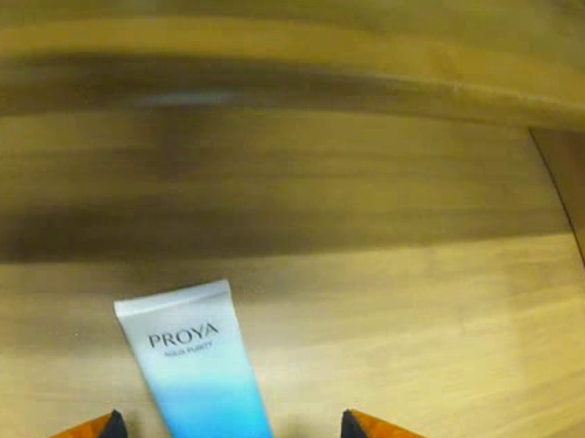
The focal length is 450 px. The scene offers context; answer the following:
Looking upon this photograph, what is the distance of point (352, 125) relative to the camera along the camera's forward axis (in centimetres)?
25.1

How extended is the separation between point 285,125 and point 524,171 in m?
0.162

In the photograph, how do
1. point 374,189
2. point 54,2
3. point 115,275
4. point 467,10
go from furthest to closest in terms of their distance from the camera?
point 374,189 → point 115,275 → point 467,10 → point 54,2

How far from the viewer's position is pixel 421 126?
265 mm

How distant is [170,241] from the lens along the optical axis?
0.193 meters

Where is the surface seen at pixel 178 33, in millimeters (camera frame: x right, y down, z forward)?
(-26, -52, 98)

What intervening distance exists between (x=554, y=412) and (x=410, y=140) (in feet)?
0.666

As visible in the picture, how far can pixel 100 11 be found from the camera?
0.321ft

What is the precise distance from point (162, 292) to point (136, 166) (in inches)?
2.85

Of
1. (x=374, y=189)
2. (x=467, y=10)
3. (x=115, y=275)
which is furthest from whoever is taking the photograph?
(x=374, y=189)

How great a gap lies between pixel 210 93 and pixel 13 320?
5.66 inches

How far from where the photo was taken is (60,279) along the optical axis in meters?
0.173

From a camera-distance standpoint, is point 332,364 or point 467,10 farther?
point 332,364

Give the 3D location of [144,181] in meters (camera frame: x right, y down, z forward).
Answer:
(-0.069, -0.021, 0.203)

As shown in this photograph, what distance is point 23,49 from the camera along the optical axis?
0.085 meters

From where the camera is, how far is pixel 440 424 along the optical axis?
186 mm

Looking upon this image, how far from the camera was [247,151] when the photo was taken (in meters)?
0.225

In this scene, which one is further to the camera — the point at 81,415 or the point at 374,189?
the point at 374,189

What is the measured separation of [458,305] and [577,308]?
0.320ft

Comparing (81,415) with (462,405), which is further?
(462,405)

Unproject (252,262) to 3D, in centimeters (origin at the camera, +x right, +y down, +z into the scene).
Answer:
(-1.7, 2.2, 19.8)

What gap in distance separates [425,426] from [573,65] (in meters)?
0.193

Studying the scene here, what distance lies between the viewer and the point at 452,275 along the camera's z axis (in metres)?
0.221
